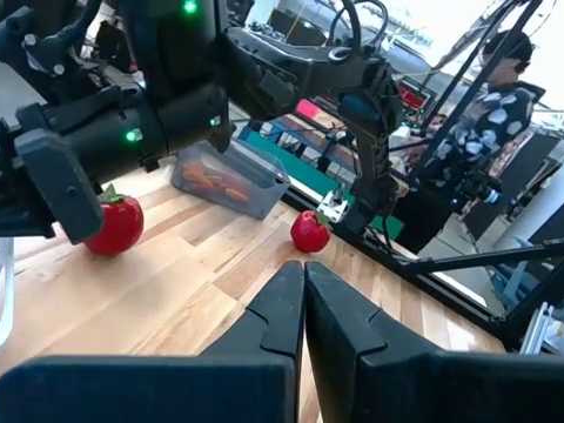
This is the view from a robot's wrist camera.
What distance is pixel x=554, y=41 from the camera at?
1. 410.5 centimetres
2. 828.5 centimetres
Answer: 1.
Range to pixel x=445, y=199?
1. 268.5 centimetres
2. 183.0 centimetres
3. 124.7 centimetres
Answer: 2.
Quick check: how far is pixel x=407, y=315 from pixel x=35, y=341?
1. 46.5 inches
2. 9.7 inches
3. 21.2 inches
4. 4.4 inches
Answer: 3.
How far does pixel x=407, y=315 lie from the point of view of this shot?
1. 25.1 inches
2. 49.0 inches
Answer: 1.
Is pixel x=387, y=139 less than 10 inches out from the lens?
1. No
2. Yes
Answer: 1.
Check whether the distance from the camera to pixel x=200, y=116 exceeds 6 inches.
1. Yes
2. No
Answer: 1.
